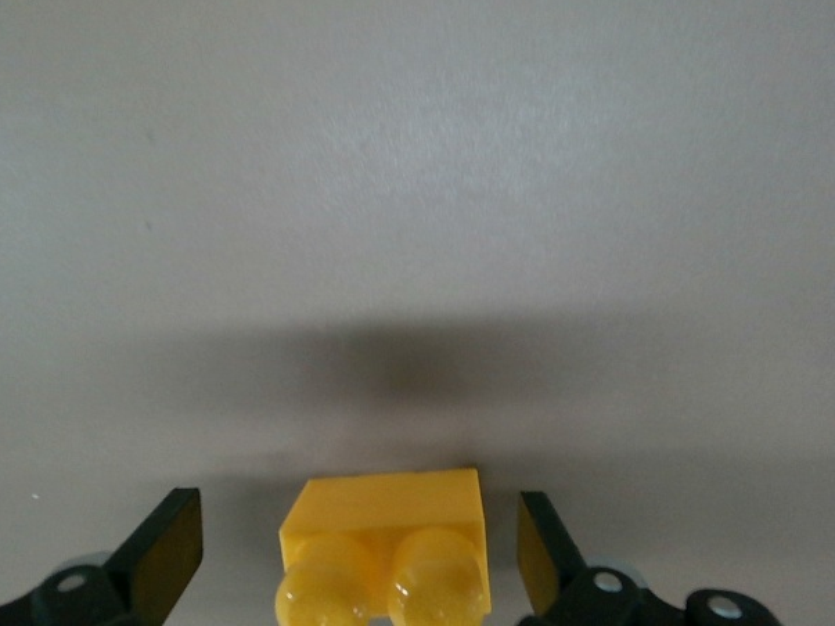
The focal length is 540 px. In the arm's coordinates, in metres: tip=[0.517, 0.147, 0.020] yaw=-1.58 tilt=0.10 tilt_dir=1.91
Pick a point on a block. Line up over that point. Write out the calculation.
Block: pixel (382, 551)
Going straight down, the gripper lands at: (362, 502)
Error right in the image ≈ 0.007 m
Error up in the image ≈ -0.009 m
Image right, in the arm's axes = (cos(yaw), sin(yaw)) = (cos(-1.58), sin(-1.58)) = (-0.009, -1.000)
Image up, in the arm's axes = (-sin(yaw), cos(yaw)) = (1.000, -0.009)
Move = error right * image right + error up * image up = 0.007 * (-0.009, -1.000) + (-0.009) * (1.000, -0.009) = (-0.009, -0.007) m
Target = tip + move = (0.517, 0.147) + (-0.009, -0.007) = (0.508, 0.140) m
Length of the move = sqrt((-0.009)^2 + (-0.007)^2) = 0.011 m
Already lined up (within 0.02 m)? 0.011 < 0.02, so yes
